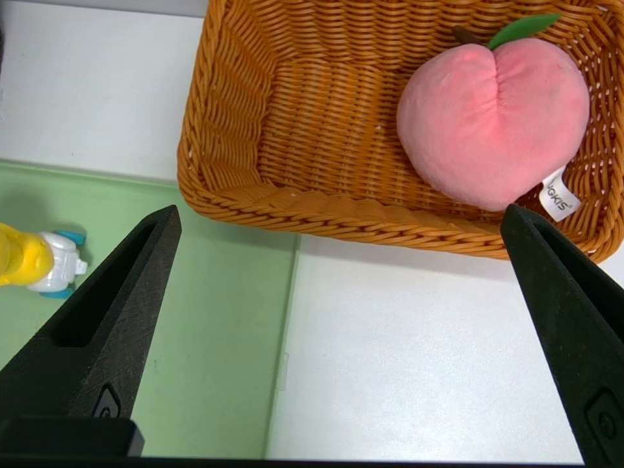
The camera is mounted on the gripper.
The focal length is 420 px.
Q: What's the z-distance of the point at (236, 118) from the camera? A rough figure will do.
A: 329 millimeters.
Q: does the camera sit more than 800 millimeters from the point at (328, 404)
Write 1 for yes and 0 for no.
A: 0
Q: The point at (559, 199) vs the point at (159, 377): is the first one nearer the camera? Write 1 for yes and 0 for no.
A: 1
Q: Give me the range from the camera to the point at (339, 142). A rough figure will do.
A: 359 millimeters.
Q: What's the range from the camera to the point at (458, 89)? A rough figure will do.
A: 269 millimeters.
